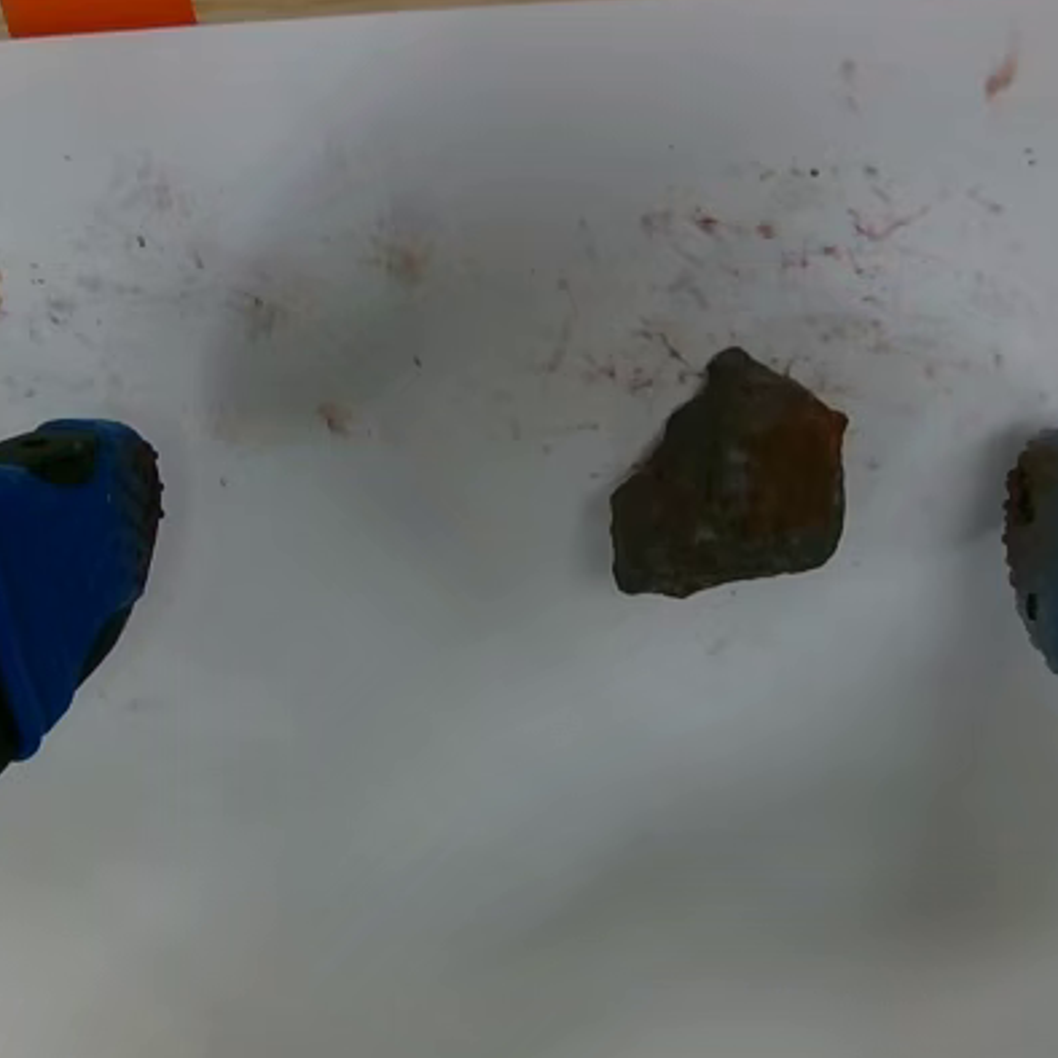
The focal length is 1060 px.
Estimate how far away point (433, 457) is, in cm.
12.7
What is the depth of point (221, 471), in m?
0.130
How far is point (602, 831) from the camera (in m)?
0.152
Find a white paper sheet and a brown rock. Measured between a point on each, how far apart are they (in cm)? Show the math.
White paper sheet: pixel (406, 804), depth ≈ 15.3 cm
Brown rock: pixel (734, 500), depth ≈ 10.8 cm
Offset across the image ≈ 5.9 cm
Depth offset = 15.3 - 10.8 = 4.5 cm
Distance = √(offset across the image² + depth offset²) = √(5.9² + 4.5²) = 7.4 cm
